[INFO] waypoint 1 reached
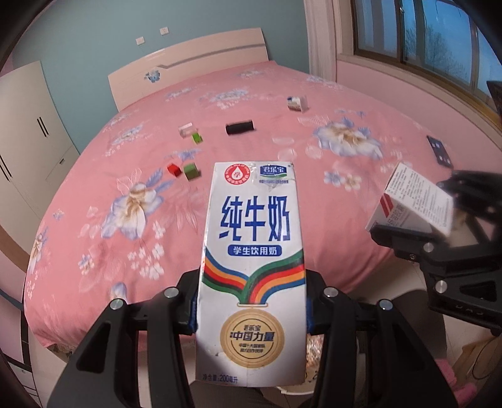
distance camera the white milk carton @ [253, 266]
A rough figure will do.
3 inches.
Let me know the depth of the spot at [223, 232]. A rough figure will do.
Around 4 inches.
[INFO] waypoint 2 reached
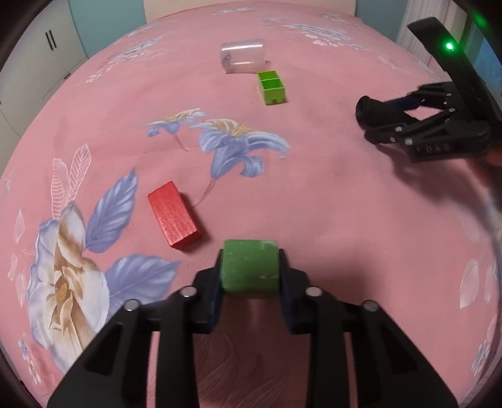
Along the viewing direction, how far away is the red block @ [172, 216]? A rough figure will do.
It's about 4 inches away.
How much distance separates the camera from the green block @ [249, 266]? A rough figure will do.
4 inches.
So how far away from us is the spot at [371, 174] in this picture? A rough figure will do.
It's 5 inches away.
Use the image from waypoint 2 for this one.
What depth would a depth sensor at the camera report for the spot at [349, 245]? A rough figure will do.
Looks like 5 inches.
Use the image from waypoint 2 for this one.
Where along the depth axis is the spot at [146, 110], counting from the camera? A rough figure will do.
That's 7 inches.
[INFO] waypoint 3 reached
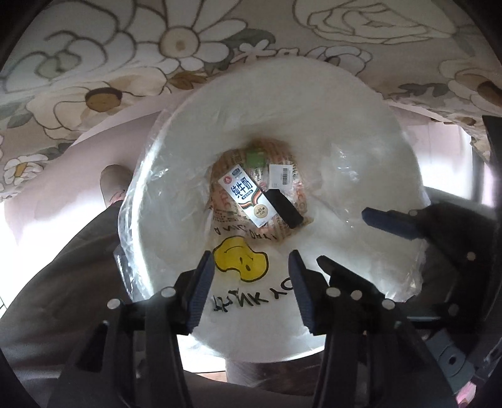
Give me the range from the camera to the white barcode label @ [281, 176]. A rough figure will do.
Estimated at 13 inches.
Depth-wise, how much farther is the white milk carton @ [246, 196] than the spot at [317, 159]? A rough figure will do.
It's 4 inches deeper.
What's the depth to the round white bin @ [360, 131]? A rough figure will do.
It's roughly 5 inches from the lens.
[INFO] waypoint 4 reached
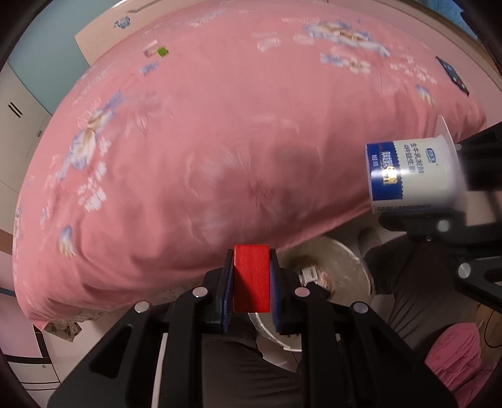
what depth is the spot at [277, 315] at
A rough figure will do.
The spot at [277, 315] sits about 3 inches away.
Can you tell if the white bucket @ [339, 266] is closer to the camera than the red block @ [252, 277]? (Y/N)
N.
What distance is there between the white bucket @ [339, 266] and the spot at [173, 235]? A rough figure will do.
Approximately 15 inches.
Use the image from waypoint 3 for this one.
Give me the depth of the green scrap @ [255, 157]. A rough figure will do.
About 13 inches from the camera.
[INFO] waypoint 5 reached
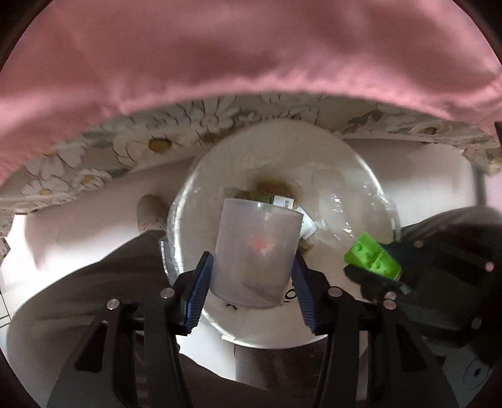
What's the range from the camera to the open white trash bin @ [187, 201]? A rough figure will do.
Maybe 7 inches.
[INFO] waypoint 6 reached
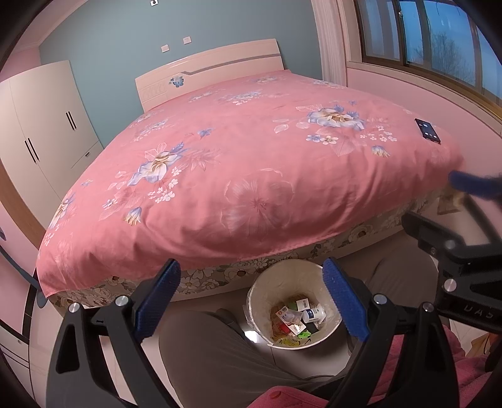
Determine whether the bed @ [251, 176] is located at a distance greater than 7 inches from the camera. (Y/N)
Y.
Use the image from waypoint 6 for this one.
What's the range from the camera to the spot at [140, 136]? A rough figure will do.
About 38 inches from the camera.
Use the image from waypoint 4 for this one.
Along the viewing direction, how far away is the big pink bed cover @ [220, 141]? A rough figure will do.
It's about 7 inches away.
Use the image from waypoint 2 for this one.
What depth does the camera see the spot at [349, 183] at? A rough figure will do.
5 inches or so.
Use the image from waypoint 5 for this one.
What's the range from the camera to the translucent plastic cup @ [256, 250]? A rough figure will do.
The depth is 4 inches.
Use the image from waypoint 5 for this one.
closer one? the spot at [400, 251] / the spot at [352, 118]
The spot at [400, 251].
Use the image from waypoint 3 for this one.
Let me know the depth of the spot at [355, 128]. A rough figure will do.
Maybe 5 inches.
